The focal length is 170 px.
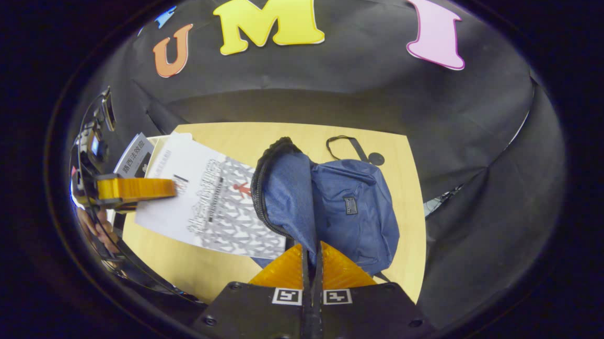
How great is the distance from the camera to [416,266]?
28.6 centimetres

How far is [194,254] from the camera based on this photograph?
358 mm

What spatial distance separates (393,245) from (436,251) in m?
0.617

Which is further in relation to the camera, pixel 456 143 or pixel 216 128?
pixel 216 128

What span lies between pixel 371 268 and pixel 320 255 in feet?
0.855

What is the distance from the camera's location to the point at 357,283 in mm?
72

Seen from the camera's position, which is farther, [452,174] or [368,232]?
[452,174]

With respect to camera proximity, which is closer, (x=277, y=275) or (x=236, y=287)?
(x=236, y=287)

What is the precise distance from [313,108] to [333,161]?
0.765 ft

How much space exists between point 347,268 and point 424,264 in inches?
15.82

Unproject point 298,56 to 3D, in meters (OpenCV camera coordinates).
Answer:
(-0.019, -0.353, 0.364)

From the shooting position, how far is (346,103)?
47.5cm

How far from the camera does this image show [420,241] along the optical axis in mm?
327

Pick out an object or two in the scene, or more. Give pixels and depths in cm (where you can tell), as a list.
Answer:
- table [413,231]: 34.8 cm
- book [209,205]
- schoolbag [345,205]: 38.3 cm
- bookshelf [160,140]

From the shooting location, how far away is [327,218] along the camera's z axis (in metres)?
0.368

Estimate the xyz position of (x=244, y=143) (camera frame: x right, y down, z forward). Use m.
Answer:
(-0.214, -0.111, 0.595)

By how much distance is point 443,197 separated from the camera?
2.443 feet

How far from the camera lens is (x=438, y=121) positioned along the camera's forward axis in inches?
15.39
